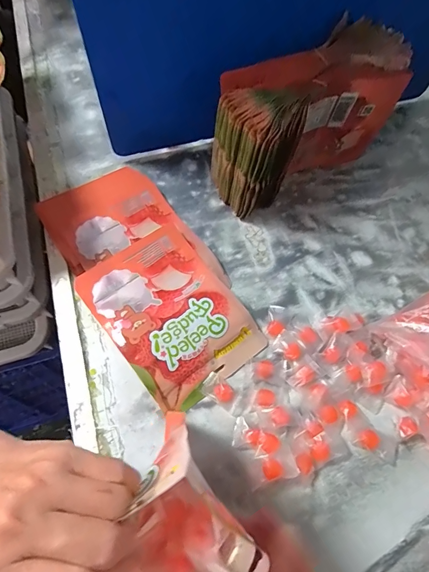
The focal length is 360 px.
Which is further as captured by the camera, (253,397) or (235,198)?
(235,198)

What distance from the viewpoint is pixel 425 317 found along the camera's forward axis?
40.8cm

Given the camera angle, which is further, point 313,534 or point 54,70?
point 54,70

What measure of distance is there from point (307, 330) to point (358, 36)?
0.415 m

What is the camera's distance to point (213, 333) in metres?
0.441

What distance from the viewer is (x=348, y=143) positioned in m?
0.580

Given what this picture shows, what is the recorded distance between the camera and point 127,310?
0.453m

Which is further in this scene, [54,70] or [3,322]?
[54,70]

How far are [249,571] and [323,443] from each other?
22.4 centimetres

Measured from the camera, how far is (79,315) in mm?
476

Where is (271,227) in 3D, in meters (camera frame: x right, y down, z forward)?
(0.088, -0.088, 0.554)

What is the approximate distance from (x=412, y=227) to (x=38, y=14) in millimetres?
890

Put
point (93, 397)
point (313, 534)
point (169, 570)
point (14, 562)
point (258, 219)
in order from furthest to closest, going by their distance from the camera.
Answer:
point (258, 219), point (93, 397), point (313, 534), point (169, 570), point (14, 562)

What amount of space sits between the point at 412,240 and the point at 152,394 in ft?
1.468

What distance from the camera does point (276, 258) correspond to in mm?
527

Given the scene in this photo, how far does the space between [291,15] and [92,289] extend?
49.8cm

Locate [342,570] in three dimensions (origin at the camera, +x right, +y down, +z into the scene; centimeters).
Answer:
(13.2, 29.3, 34.6)

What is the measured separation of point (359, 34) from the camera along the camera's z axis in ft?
1.684

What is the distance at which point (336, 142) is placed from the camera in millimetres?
570

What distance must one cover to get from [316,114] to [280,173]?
0.314 ft

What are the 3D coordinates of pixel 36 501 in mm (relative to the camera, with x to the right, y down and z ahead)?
(-85, 104, 167)

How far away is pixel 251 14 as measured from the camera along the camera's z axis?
529 millimetres

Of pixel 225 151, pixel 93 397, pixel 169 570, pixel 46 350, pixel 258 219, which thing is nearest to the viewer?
pixel 169 570
